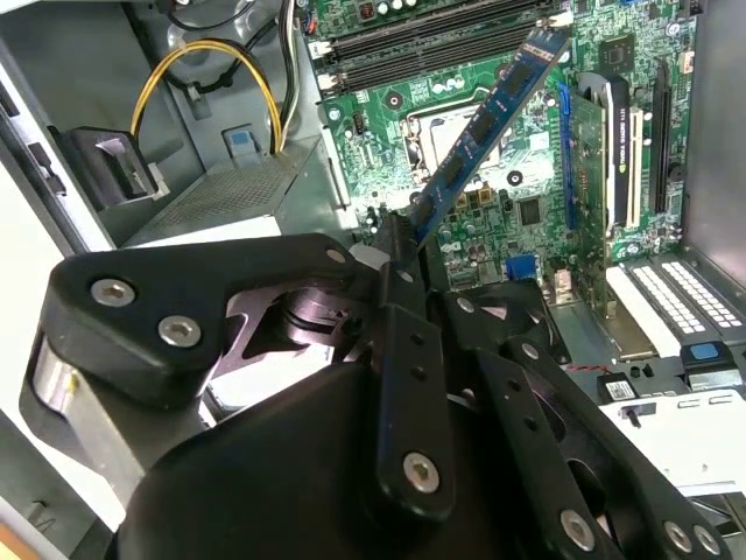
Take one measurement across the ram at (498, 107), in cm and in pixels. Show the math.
True span ≈ 7.3 cm
Endpoints: (413, 226), (555, 30)
Span in pixels = √((555 - 413)² + (226 - 30)²) = 242 px
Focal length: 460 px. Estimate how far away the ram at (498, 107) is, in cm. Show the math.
Distance = focal length · true span / span in pixels = 460 · 7.3 / 242 = 13.9 cm
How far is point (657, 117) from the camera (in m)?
0.31
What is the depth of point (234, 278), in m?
0.09
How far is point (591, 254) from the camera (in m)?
0.32
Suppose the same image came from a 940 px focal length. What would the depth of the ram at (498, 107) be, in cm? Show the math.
Distance = focal length · true span / span in pixels = 940 · 7.3 / 242 = 28.4 cm
